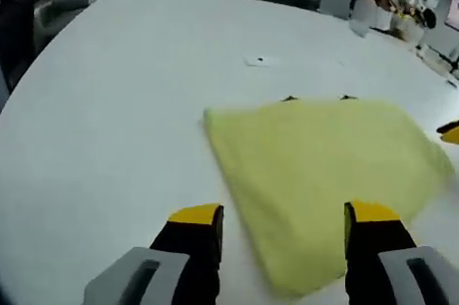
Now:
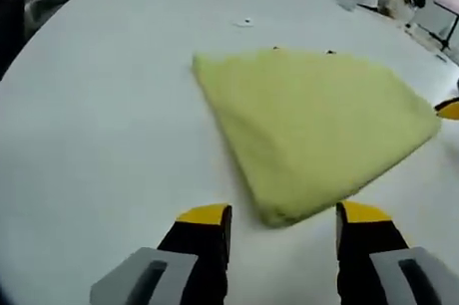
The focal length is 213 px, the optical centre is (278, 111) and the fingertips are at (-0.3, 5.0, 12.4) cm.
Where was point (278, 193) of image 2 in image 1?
[291, 272]
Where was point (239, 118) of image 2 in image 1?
[254, 189]
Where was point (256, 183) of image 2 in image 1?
[272, 266]
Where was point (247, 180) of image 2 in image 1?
[264, 265]
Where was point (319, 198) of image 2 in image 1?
[328, 269]
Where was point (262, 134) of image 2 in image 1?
[276, 209]
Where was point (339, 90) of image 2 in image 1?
[353, 146]
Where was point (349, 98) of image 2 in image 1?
[362, 155]
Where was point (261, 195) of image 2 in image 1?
[276, 275]
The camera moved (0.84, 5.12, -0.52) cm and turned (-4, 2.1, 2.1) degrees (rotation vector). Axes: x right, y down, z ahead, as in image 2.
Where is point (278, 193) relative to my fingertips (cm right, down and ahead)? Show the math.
Match in image 1: (291, 272)
Lens distortion: too large to triangulate
Depth: about 13.9 cm
Right of the camera: about 0.1 cm
Down from the camera: about 5.7 cm
Offset = (right, down, depth) - fingertips = (0.1, 5.7, 13.9) - (-0.3, 5.0, 12.4) = (0.4, 0.7, 1.5) cm
Would the fingertips close on that exact spot? maybe
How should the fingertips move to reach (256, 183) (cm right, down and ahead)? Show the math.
Match in image 1: (272, 266)
Lens distortion: too large to triangulate
Depth: about 13.9 cm
Right of the camera: about -1.5 cm
Down from the camera: about 4.9 cm
Offset = (right, down, depth) - fingertips = (-1.5, 4.9, 13.9) - (-0.3, 5.0, 12.4) = (-1.2, -0.1, 1.5) cm
Would the fingertips close on that exact spot? maybe
